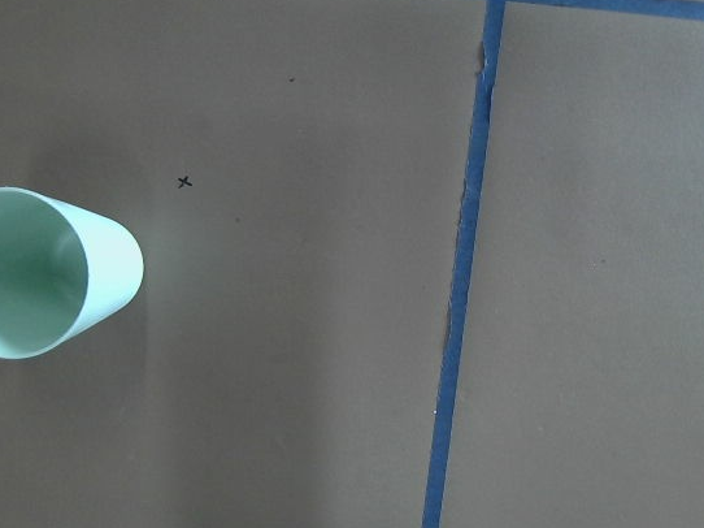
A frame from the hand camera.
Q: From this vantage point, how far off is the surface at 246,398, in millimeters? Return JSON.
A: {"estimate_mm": 353}
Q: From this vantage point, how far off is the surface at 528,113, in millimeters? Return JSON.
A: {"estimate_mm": 336}
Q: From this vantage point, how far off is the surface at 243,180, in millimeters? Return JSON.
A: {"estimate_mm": 348}
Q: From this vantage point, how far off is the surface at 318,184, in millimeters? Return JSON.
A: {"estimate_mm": 345}
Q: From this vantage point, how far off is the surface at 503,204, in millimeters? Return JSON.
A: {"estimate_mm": 339}
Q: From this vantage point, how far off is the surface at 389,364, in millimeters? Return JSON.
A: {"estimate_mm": 347}
